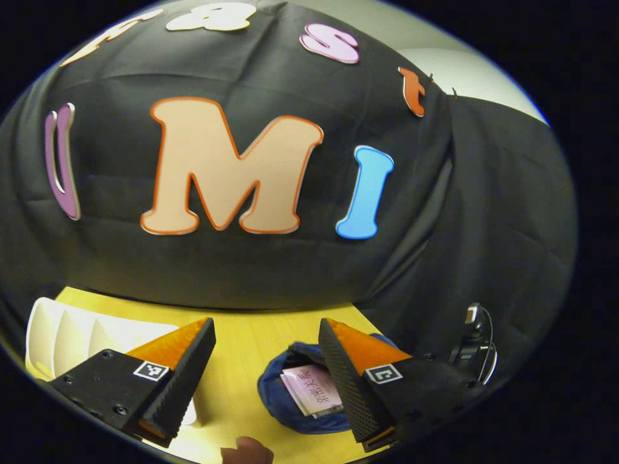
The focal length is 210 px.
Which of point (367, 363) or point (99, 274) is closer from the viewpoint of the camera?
point (367, 363)

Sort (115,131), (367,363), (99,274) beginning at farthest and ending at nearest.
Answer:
(99,274) → (115,131) → (367,363)

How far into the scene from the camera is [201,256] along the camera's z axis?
251mm

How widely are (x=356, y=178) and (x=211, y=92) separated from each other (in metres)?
0.24

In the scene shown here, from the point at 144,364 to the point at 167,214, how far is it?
22.4 cm

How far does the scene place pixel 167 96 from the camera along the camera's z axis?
6.28 inches

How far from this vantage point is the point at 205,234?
0.795 ft

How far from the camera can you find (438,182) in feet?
1.17

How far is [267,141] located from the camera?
8.59 inches

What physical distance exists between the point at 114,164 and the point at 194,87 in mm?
162

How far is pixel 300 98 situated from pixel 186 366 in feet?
0.98

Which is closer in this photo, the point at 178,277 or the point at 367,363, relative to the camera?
the point at 367,363

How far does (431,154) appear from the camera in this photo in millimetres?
338

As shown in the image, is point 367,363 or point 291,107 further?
point 291,107

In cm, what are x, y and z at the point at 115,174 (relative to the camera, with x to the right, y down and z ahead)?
(-25.8, -9.5, 17.8)

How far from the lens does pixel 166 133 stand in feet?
0.59

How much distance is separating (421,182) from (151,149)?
43.7cm

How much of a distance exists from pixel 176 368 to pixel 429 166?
46.3 cm

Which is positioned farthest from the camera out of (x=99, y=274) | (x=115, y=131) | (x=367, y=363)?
(x=99, y=274)

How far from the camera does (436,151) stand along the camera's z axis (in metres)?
0.34

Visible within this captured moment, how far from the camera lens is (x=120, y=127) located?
0.505 feet

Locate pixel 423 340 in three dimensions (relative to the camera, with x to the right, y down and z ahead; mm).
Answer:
(292, 285, 376)

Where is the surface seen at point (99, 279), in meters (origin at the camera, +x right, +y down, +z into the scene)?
(-0.385, 0.102, 0.224)
